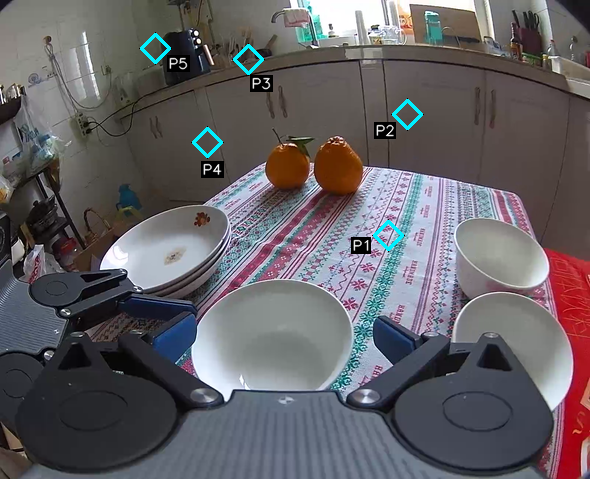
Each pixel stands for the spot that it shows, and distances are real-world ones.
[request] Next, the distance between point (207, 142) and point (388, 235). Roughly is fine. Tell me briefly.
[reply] It comes to 127 cm.
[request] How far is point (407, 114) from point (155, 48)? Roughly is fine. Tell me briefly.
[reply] Close to 179 cm.
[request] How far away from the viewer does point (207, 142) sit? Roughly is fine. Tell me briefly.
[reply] 133 cm from the camera.
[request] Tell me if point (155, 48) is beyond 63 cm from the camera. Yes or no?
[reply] Yes
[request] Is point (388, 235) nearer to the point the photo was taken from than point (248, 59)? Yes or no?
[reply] Yes
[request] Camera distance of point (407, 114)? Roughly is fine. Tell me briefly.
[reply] Point (407, 114) sits about 84 cm away.
